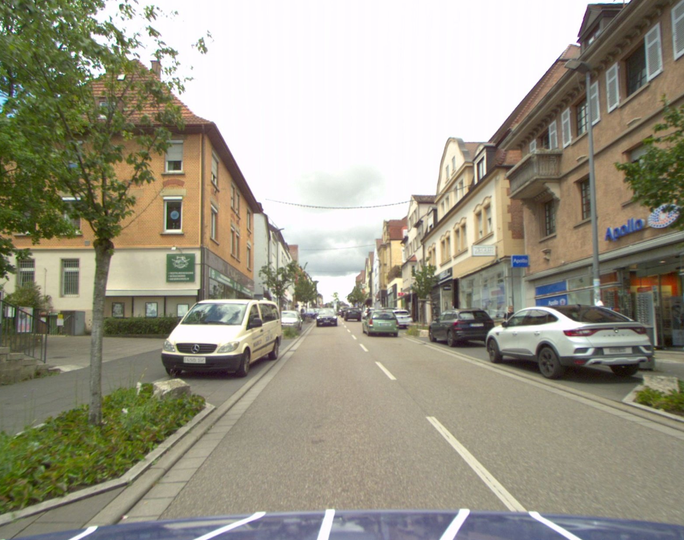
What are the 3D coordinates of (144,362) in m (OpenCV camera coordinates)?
(-6.19, 2.89, 11.99)

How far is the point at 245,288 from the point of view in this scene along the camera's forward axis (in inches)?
1171

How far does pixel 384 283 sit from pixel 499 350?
169ft

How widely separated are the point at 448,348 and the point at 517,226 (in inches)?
347

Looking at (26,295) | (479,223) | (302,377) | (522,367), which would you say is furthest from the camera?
(479,223)

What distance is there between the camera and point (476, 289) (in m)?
26.8

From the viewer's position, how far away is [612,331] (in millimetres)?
7562

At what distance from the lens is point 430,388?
8.17 m

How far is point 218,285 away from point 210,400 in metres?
21.0

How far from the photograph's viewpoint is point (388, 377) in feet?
31.4

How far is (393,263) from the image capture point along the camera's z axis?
61608 millimetres

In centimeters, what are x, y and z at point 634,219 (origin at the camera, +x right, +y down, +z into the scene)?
(873, -145, 1234)

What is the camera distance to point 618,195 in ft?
43.1

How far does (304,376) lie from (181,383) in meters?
2.93

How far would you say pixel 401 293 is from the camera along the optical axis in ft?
155

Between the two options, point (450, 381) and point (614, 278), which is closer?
point (450, 381)

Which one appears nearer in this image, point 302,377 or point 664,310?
point 302,377

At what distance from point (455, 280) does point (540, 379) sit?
2095cm

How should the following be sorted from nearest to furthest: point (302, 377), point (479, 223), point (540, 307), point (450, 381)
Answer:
1. point (450, 381)
2. point (302, 377)
3. point (540, 307)
4. point (479, 223)

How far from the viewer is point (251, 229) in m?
33.6

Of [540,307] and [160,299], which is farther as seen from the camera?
[160,299]

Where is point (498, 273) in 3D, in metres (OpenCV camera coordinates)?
(8.98, 0.30, 23.18)

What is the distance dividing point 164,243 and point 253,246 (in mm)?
13366
